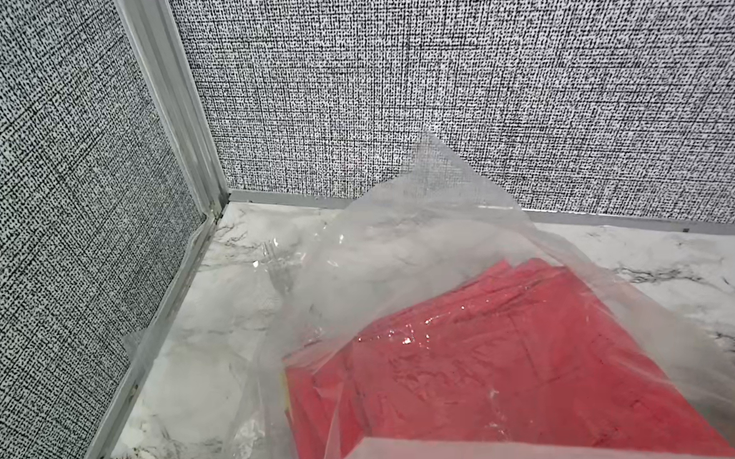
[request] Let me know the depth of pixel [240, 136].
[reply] about 57.3 centimeters
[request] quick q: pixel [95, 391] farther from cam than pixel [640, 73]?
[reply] no
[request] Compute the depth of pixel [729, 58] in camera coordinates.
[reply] about 47.3 centimeters
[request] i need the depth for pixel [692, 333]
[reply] about 45.4 centimeters
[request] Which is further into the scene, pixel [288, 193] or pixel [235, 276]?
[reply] pixel [288, 193]
